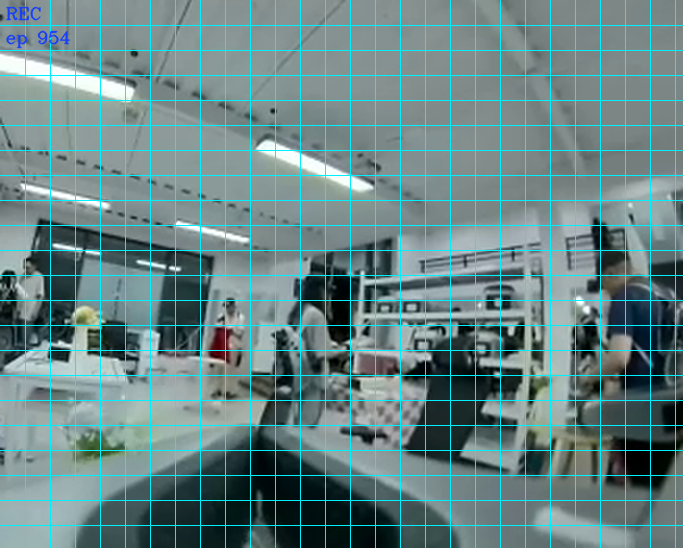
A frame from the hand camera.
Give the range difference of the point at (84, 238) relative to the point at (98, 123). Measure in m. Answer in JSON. {"result_m": 1.36}
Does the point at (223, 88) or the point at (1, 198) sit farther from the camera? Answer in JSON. {"result": "point at (1, 198)"}
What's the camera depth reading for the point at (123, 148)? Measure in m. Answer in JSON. {"result_m": 2.67}
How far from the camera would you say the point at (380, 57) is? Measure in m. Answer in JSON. {"result_m": 1.89}
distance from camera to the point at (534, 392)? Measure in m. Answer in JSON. {"result_m": 2.67}
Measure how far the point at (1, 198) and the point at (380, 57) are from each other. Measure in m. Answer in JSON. {"result_m": 5.28}
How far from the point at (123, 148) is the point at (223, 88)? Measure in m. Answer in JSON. {"result_m": 1.55}
